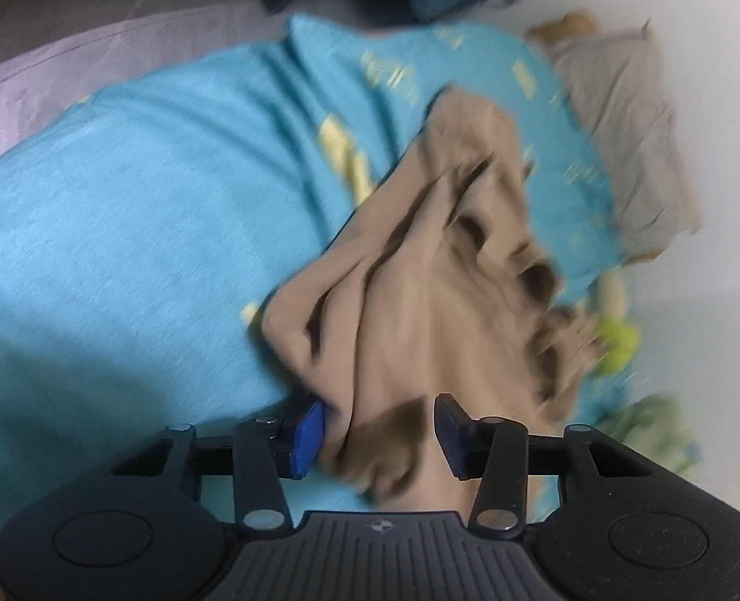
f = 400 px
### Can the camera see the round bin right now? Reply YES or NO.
NO.

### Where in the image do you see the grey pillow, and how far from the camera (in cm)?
[629, 140], 85.3 centimeters

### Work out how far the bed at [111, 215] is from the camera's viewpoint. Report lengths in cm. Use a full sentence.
The bed at [111, 215] lies at roughly 13.2 centimeters from the camera.

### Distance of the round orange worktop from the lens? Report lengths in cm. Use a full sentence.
I don't see a round orange worktop.

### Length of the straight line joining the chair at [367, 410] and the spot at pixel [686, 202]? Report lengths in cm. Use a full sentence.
I don't see any chair in this image.

